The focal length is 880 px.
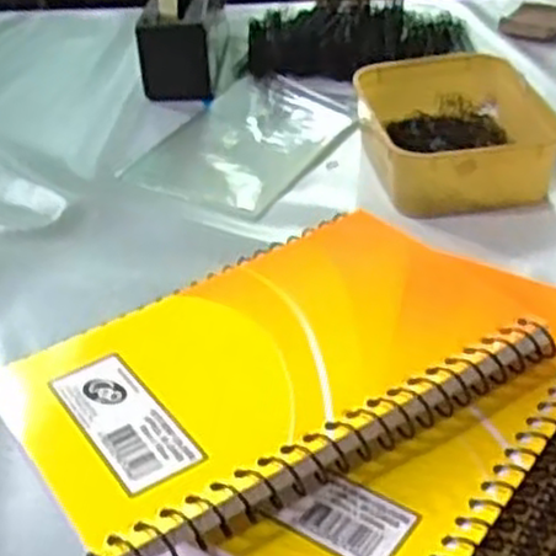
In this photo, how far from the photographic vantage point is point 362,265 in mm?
262

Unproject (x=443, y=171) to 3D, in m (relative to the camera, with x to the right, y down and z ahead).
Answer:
(0.143, -0.092, 0.767)

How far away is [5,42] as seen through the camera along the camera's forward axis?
1.22 meters

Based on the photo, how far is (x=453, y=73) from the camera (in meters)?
0.92

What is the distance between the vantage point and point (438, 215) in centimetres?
80.3

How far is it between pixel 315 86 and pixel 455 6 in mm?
252

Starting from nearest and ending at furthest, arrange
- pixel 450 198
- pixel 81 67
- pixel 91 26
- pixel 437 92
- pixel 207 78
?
1. pixel 450 198
2. pixel 437 92
3. pixel 207 78
4. pixel 81 67
5. pixel 91 26

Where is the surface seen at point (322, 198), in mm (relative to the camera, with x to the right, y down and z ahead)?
(42, -75, 839)

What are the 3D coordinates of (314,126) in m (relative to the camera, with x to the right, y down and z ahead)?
(0.038, -0.160, 0.937)

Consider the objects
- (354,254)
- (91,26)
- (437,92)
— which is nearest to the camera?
(354,254)

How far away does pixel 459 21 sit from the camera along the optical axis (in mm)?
1110

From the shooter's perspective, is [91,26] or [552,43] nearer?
[552,43]

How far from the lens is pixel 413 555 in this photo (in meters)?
0.19

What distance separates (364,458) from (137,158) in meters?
0.75

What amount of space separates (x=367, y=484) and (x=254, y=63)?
89.7 cm

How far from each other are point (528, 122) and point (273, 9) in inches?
17.76

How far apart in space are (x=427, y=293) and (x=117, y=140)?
2.455 ft

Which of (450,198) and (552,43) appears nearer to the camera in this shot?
(450,198)

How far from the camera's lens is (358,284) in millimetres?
254

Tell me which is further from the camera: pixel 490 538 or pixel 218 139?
pixel 218 139

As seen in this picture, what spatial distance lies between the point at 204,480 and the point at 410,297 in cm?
8.4

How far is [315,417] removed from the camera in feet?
0.69

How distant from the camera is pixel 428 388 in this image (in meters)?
0.22
